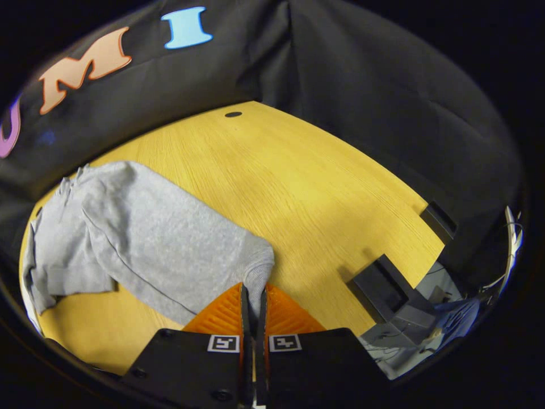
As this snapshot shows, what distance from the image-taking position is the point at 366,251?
20.4 cm

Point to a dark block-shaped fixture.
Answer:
(384, 289)

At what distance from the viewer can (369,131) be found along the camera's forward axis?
618 millimetres

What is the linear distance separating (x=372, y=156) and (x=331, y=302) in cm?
73.6

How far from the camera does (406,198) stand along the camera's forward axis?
268mm

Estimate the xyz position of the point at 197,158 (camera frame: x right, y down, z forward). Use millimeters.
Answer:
(-156, -113, 351)

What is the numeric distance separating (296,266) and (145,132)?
0.703 meters

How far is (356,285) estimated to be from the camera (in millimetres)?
161

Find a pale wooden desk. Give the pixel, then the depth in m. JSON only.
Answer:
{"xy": [288, 187], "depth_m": 0.282}

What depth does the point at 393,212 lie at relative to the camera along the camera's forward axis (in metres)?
0.247

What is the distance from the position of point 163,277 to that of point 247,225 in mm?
133

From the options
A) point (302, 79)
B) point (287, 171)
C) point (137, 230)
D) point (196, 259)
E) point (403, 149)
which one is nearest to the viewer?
point (196, 259)

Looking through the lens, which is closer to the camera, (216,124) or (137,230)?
(137,230)

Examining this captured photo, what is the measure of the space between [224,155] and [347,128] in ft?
1.990

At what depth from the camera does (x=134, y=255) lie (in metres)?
0.186

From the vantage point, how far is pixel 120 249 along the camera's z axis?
0.591ft

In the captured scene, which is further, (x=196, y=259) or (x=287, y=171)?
(x=287, y=171)

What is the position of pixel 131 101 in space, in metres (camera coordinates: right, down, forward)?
(-0.460, -0.405, 0.374)

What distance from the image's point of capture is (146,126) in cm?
48.7
